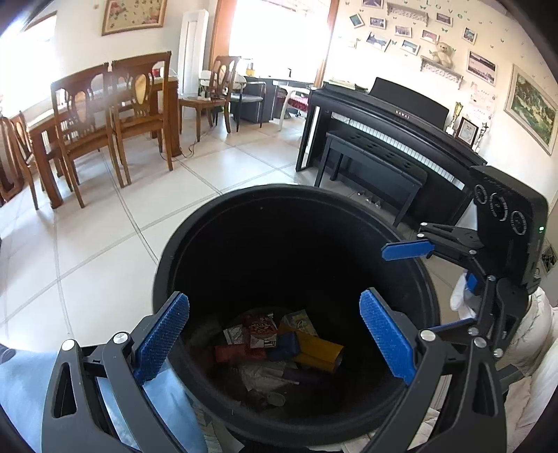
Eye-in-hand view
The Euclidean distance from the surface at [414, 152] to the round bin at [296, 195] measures 1414 millimetres.
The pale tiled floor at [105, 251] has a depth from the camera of 978 millimetres.
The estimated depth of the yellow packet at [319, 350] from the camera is 328 millimetres.
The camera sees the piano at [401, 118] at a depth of 1055 millimetres.
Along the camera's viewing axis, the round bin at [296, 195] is 288 millimetres out.
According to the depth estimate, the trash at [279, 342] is 353 millimetres from the camera.
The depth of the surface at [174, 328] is 87 millimetres.
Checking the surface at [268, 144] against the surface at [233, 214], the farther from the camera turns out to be the surface at [268, 144].
